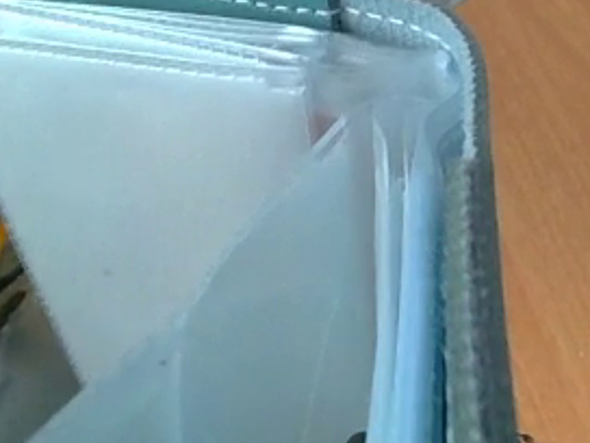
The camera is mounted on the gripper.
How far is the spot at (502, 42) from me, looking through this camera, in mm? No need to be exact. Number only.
616
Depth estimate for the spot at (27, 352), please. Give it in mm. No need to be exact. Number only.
869
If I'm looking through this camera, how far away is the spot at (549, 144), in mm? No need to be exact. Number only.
525
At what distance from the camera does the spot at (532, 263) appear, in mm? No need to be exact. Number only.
484
